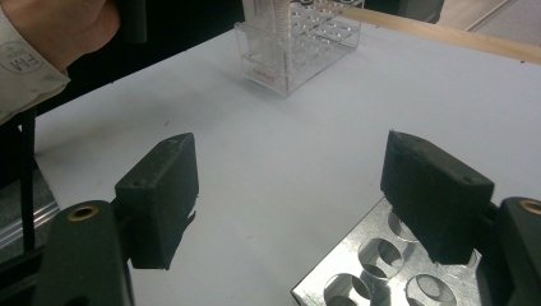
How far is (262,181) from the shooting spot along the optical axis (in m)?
0.253

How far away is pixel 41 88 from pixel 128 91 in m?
0.137

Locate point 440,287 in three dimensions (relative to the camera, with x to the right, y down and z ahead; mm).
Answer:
(70, 55, 113)

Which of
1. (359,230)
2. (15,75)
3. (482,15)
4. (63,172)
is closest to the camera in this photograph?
(359,230)

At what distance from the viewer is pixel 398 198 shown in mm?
94

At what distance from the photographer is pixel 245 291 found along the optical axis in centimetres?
18.9

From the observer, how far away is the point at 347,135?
283mm

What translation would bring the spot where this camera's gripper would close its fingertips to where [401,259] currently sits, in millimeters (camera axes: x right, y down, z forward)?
(49, 41, 10)

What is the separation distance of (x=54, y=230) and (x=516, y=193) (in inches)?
11.44

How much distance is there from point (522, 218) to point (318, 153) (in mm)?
209

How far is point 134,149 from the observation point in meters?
0.300

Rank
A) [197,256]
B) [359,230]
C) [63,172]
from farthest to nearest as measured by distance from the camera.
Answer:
[63,172], [197,256], [359,230]

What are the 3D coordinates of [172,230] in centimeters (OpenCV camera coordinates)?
(-2.8, 2.2, 7.9)

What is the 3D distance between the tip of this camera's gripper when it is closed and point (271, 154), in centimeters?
16.2

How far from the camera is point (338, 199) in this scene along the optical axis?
23.2cm

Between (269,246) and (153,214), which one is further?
(269,246)

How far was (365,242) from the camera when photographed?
12.9 cm

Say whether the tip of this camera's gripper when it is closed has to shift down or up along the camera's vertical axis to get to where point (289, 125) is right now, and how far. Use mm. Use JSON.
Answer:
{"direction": "up", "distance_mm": 36}

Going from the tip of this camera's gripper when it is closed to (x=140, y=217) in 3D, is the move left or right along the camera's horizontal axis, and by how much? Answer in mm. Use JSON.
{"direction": "left", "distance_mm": 42}

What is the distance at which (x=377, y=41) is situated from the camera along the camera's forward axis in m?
0.414

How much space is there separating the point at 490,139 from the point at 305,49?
0.221 meters

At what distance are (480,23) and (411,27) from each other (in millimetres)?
1987

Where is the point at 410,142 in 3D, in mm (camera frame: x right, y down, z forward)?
(46, -3, 91)

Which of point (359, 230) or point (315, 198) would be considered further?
point (315, 198)

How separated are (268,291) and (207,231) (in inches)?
2.69

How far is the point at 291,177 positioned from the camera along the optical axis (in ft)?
0.830

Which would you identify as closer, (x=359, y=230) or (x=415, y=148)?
(x=415, y=148)
